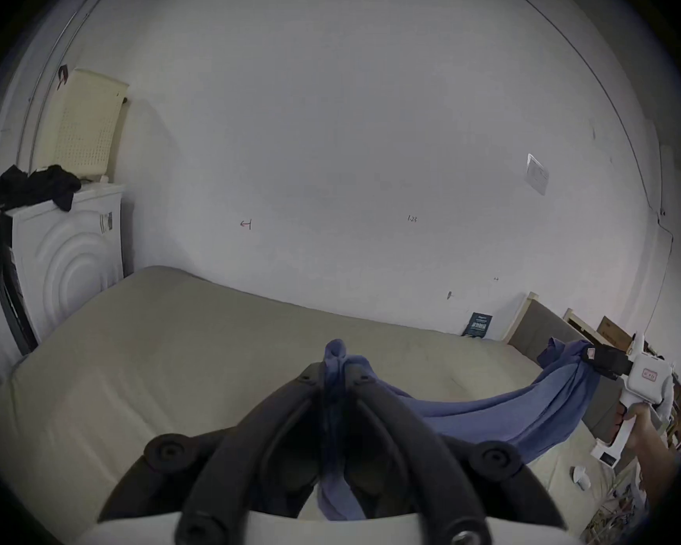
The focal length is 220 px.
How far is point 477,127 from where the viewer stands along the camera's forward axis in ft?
2.46

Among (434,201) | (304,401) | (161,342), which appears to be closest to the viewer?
(304,401)

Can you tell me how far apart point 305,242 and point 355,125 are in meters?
0.51

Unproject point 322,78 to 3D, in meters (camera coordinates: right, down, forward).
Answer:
(-0.069, -0.762, 0.652)

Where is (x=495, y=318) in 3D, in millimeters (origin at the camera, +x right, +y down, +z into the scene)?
(955, 282, 1131)

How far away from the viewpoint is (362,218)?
86.9cm

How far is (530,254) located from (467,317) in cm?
56.2

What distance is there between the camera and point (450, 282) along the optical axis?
3.308ft

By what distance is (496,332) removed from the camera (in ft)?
3.85

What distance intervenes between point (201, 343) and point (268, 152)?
70.4cm

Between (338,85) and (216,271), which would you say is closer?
(338,85)

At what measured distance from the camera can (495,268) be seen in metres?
1.01

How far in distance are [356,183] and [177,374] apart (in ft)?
2.80

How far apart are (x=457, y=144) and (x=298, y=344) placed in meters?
1.03

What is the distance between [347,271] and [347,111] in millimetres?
659

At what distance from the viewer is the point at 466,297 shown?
1051 mm

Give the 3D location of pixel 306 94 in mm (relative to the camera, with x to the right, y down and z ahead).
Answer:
(-127, -690, 675)

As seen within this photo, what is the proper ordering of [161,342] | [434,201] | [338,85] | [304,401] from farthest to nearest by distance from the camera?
1. [434,201]
2. [338,85]
3. [161,342]
4. [304,401]

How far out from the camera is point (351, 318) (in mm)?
937

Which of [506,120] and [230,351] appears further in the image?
[506,120]

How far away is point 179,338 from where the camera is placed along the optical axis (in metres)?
0.50

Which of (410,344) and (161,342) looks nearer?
(161,342)

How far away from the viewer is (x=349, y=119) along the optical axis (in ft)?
2.38
